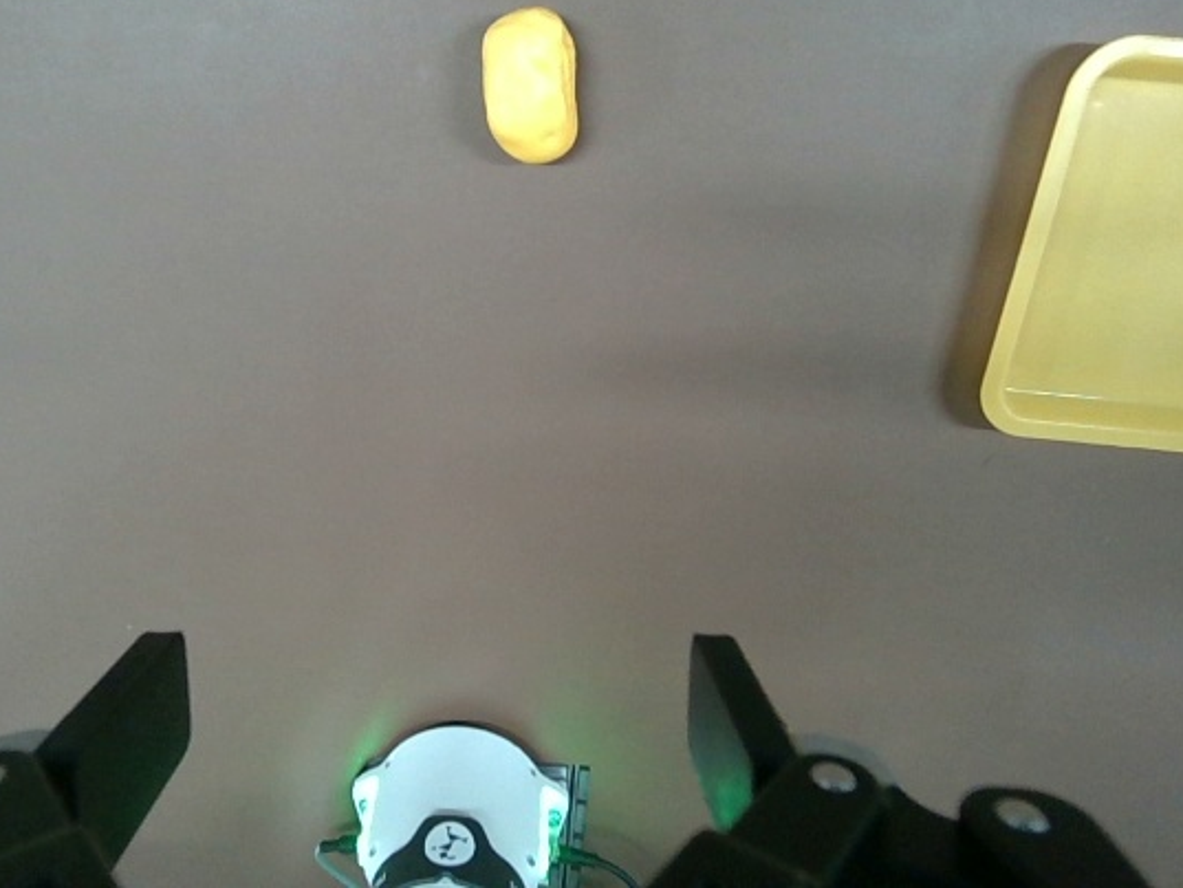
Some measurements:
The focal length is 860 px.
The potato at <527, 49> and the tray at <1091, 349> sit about 16.9 inches from each other.
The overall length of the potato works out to 3.5 inches.
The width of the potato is 2.2 inches.
